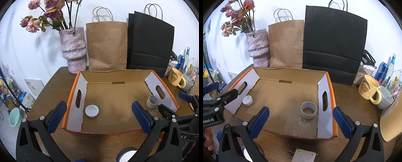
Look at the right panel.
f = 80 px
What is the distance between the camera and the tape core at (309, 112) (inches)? 8.6
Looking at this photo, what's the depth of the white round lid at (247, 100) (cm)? 21.7
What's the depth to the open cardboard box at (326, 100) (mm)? 201
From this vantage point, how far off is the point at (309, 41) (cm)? 26.0
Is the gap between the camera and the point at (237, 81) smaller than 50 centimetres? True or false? True.
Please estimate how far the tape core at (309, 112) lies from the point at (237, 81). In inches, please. 11.0
